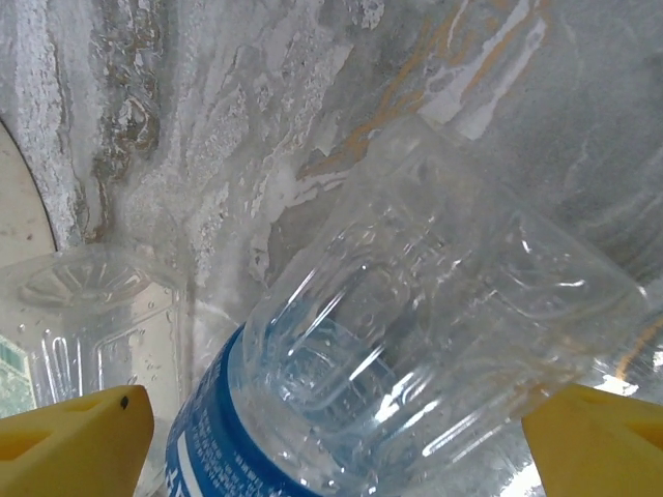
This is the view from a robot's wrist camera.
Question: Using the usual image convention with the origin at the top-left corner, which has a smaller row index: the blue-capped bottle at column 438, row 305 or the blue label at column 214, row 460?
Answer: the blue-capped bottle

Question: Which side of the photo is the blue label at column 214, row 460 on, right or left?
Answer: left

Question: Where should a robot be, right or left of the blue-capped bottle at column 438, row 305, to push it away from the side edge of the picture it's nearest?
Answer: right

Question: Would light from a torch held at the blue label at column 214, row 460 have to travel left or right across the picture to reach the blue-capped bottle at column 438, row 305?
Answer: right

